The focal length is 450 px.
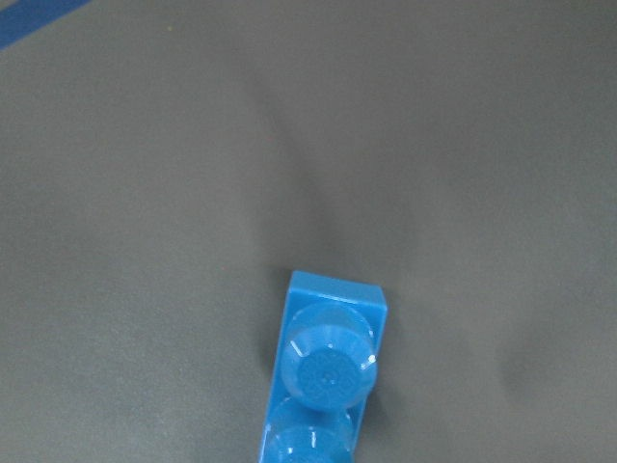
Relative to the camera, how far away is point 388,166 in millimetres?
147

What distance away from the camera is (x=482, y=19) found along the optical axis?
0.444 feet

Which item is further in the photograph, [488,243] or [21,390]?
[21,390]

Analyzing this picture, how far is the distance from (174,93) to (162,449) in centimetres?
13.5

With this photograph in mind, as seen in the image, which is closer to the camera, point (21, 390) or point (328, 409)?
point (328, 409)

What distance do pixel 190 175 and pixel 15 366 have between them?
103 millimetres

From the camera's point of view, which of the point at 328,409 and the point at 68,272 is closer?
the point at 328,409

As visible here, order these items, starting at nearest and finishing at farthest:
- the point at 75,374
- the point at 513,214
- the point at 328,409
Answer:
the point at 328,409
the point at 513,214
the point at 75,374

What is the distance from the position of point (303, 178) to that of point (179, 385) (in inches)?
3.59

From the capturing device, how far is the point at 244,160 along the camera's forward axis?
0.488 ft

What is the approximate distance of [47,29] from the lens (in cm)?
14.2

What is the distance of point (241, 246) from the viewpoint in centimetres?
15.6

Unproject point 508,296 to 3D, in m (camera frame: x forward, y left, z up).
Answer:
(0.155, -0.069, -0.022)

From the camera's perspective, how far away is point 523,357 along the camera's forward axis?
160 mm

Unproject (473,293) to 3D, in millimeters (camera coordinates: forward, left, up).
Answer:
(155, -57, -21)

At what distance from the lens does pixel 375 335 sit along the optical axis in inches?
5.53

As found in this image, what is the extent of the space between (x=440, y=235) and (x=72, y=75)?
0.132 meters

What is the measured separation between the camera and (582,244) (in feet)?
0.491

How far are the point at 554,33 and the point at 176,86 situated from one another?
118 mm

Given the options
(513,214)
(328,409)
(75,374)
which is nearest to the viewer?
(328,409)

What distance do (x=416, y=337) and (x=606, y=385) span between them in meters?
0.071

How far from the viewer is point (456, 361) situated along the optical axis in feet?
0.530

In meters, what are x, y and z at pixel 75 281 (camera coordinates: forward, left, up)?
(0.162, 0.084, -0.017)
